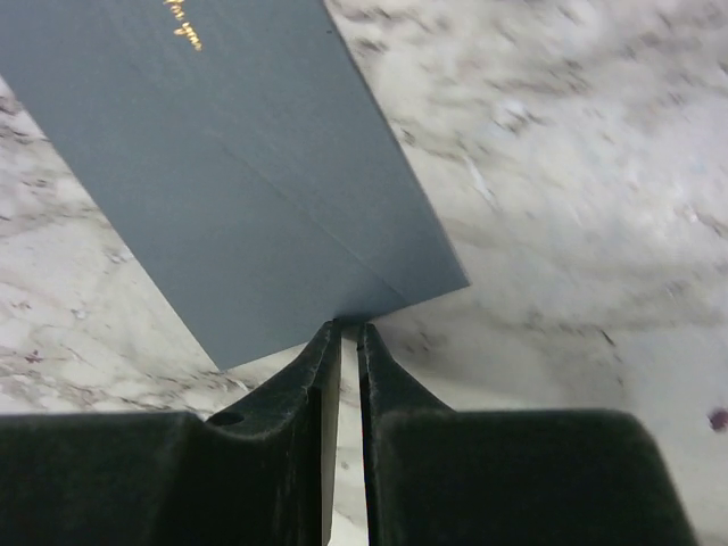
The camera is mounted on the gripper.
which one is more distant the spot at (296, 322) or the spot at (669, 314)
the spot at (296, 322)

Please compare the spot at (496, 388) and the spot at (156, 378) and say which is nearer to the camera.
The spot at (496, 388).

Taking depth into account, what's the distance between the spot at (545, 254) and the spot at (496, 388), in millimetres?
That's roughly 50 millimeters.

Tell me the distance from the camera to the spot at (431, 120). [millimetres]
Somewhere near 115 millimeters.

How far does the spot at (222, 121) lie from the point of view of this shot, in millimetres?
Depth: 133 millimeters.

